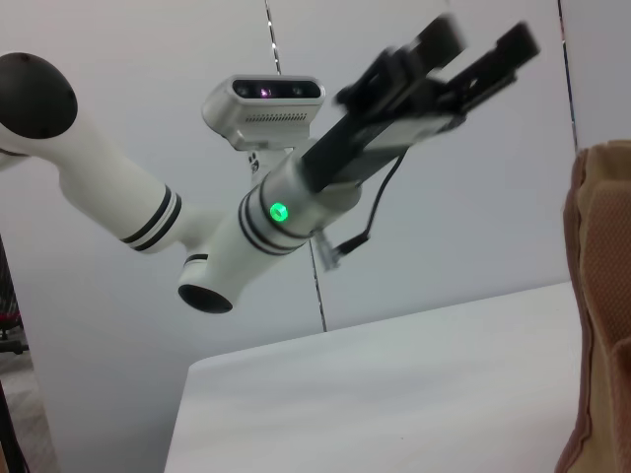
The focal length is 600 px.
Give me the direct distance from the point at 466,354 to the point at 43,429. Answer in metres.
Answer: 2.544 m
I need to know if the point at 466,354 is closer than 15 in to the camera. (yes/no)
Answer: No
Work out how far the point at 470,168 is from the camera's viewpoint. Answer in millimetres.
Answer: 834 mm
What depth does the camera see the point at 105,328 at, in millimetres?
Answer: 836 mm
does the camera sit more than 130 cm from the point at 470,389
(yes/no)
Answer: No
